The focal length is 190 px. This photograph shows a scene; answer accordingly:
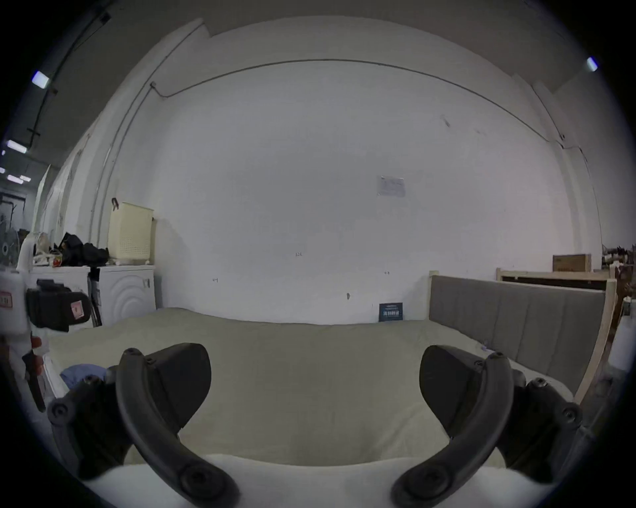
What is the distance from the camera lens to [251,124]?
131.0 centimetres

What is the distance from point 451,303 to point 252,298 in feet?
4.18

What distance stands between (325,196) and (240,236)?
2.207 ft

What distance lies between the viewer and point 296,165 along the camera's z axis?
4.236 ft

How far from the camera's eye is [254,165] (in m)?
1.30

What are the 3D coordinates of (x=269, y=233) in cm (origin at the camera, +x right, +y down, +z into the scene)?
(-33.8, -14.7, 127.5)

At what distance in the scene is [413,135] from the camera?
1293mm

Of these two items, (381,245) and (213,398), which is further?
(381,245)

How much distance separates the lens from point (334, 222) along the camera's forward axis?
127.0 centimetres

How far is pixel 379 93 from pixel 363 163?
3.007 feet

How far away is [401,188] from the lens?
50.15 inches

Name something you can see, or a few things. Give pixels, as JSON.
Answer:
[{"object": "blue garment", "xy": [81, 373]}]

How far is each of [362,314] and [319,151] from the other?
4.025 feet

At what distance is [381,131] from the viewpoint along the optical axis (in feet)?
4.25

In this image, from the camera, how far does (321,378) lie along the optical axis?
21.92 inches

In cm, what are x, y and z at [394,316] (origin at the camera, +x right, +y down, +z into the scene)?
(54.1, 43.8, 121.6)

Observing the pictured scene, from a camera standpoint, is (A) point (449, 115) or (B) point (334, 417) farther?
(A) point (449, 115)

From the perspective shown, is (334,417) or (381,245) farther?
(381,245)
